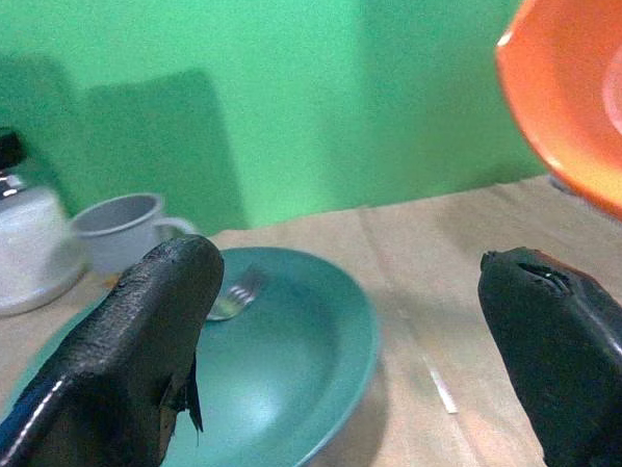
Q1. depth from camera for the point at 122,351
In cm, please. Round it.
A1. 6

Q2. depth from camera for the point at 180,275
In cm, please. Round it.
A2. 8

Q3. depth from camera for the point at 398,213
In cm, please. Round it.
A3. 49

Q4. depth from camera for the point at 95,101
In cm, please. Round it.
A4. 42

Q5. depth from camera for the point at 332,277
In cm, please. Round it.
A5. 32

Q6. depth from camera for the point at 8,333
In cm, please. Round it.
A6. 38

